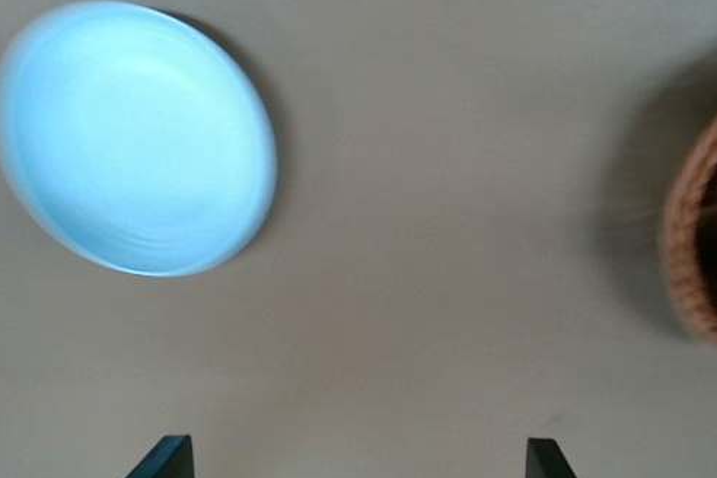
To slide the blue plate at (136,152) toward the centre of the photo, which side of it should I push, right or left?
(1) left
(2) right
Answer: (1) left
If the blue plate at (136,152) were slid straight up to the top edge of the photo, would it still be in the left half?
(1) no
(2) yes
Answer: (2) yes
